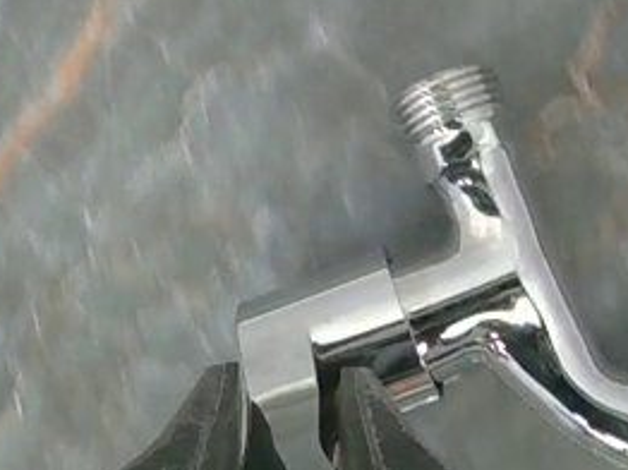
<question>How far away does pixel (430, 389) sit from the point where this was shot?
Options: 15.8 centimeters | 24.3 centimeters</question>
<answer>15.8 centimeters</answer>
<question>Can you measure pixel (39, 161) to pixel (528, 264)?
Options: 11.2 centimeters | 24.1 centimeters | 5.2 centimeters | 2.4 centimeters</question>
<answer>11.2 centimeters</answer>
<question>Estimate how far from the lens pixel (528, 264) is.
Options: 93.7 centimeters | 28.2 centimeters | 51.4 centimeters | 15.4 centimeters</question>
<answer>15.4 centimeters</answer>
